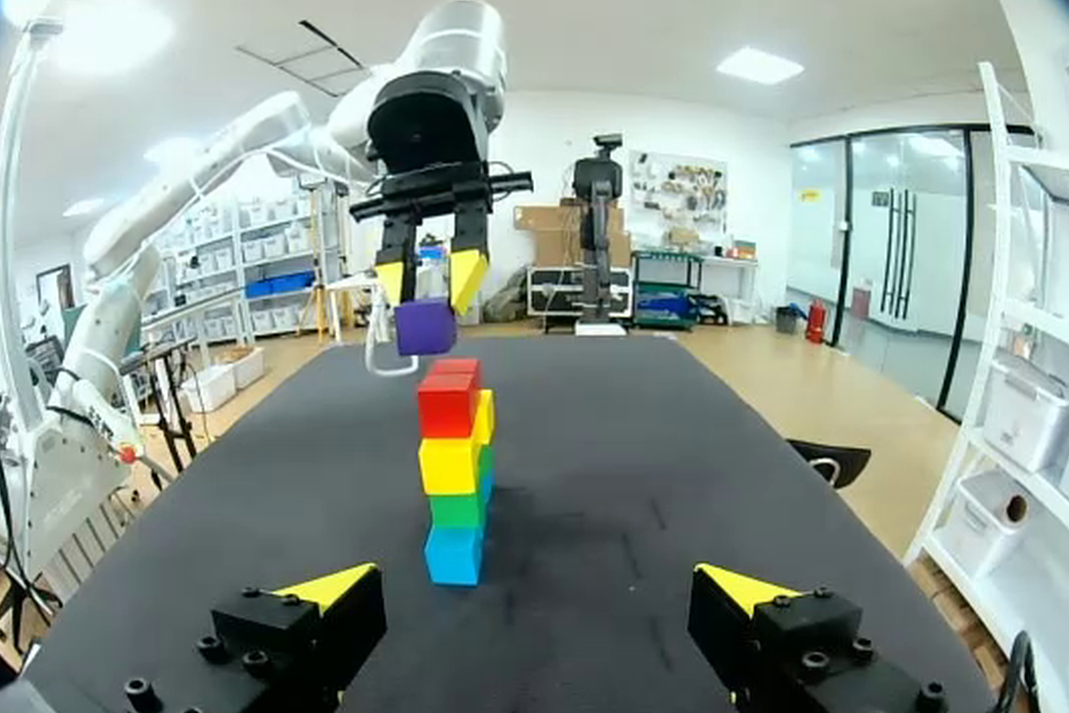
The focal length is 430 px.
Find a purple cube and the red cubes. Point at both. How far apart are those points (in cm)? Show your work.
Purple cube: at (423, 324), depth ≈ 23.2 cm
Red cubes: at (449, 398), depth ≈ 23.6 cm
Difference in the image plane ≈ 4.6 cm
Depth difference = 23.6 - 23.2 = 0.4 cm
Distance = √(difference in the image plane² + depth difference²) = √(4.6² + 0.4²) = 4.6 cm
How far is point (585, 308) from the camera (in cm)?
282.1
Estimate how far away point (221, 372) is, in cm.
237.0
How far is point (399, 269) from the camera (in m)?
0.250
